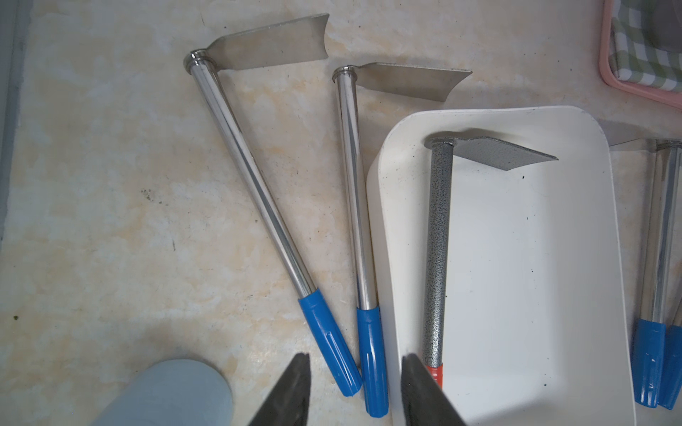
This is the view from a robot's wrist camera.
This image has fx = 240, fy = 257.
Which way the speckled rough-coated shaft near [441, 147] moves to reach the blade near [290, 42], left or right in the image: left.
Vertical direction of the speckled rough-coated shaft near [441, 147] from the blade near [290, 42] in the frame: down
